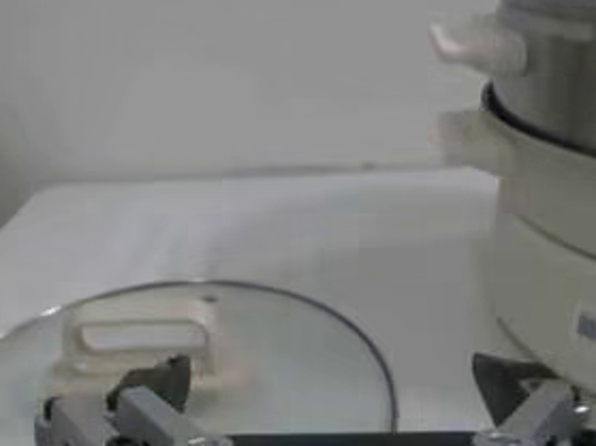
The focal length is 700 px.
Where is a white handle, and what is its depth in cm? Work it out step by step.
Pixel: (477, 45)
Endpoints: (434, 45), (524, 45)
Size in the image = 524 - 434 = 90 px
Real size ≈ 4.8 cm
Depth = focal length * real size / size in the image = 700 * 4.8 / 90 = 37.3 cm
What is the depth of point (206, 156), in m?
0.754
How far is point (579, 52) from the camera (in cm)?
33.4
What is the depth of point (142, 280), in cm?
55.6
